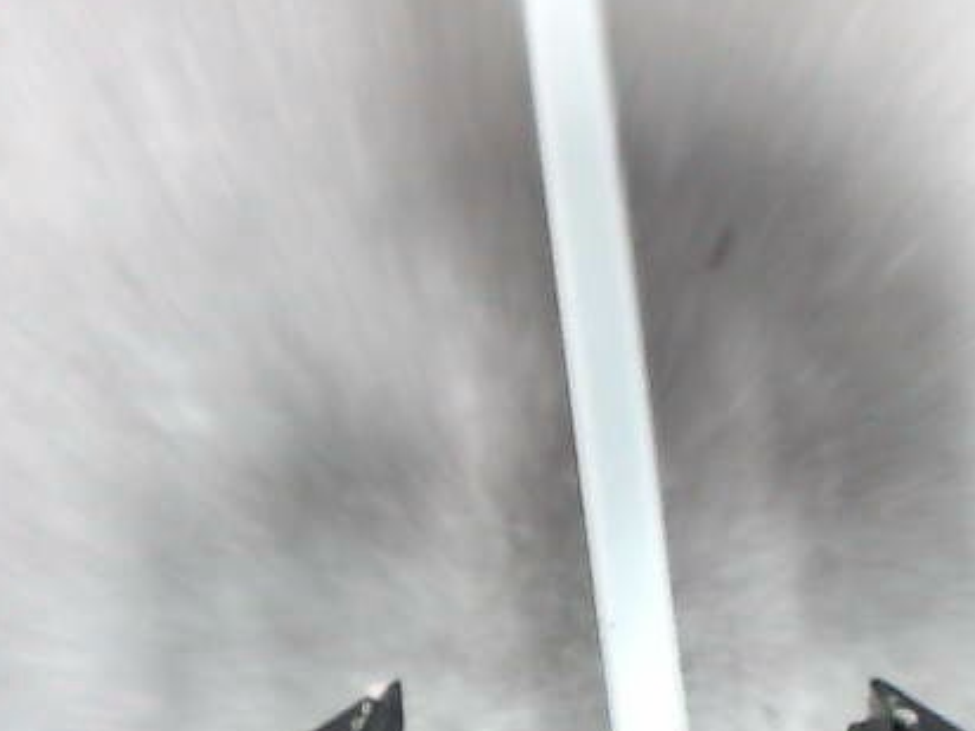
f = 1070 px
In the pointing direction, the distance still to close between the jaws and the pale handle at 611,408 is 78mm.
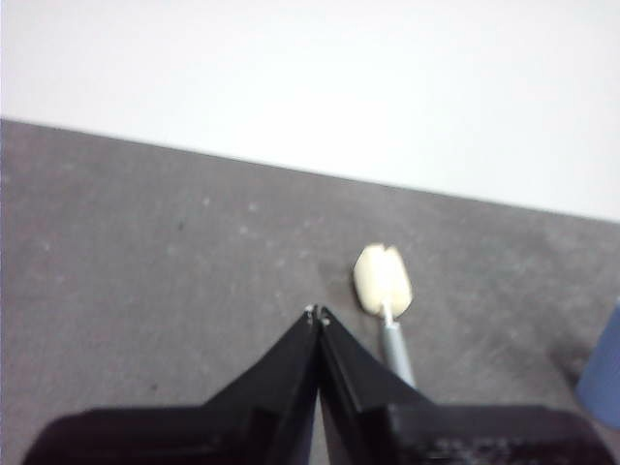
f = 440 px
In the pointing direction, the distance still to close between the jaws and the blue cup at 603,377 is 220mm.
